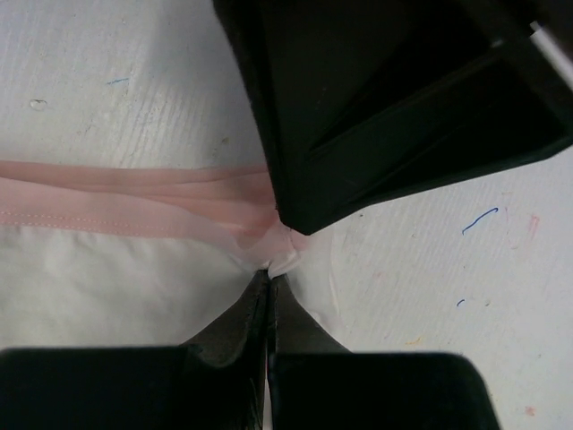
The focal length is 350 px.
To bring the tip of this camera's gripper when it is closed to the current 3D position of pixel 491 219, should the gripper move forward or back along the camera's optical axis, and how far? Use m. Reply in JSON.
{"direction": "forward", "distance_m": 0.031}

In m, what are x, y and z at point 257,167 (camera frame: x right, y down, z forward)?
(-0.014, -0.021, 0.142)

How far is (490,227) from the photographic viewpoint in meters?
0.179

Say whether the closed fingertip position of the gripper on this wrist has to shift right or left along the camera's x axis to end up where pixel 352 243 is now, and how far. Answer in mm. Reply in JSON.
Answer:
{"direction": "right", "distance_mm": 36}

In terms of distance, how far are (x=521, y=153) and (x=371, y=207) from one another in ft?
0.326

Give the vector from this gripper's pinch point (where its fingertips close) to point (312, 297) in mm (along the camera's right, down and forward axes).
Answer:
(17, 12, 11)

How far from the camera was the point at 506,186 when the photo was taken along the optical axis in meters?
0.178

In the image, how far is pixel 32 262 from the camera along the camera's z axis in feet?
0.410

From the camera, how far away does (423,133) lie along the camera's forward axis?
0.250ft

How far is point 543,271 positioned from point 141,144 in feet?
0.709

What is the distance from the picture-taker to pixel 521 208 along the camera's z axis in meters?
0.183

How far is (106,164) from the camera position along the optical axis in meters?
0.128

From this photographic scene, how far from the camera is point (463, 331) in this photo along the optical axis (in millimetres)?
186

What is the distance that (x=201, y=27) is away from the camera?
5.04 inches

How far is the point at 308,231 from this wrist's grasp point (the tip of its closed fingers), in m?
0.040

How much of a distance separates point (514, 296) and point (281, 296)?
0.496 feet

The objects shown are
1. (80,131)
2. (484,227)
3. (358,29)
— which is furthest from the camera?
(484,227)

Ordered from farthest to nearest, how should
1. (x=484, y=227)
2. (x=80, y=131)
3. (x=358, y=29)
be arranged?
1. (x=484, y=227)
2. (x=80, y=131)
3. (x=358, y=29)

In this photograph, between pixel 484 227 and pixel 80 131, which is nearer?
pixel 80 131

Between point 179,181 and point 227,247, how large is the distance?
0.032m

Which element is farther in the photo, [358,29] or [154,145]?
[154,145]

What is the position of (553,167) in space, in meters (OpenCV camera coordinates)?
(0.140, -0.027, 0.184)

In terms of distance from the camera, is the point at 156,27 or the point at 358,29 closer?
the point at 358,29

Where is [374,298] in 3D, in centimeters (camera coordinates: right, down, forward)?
(4.0, 3.9, 16.8)

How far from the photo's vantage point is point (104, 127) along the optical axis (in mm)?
126

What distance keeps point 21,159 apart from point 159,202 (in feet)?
0.158

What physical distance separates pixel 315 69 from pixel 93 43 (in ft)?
0.314
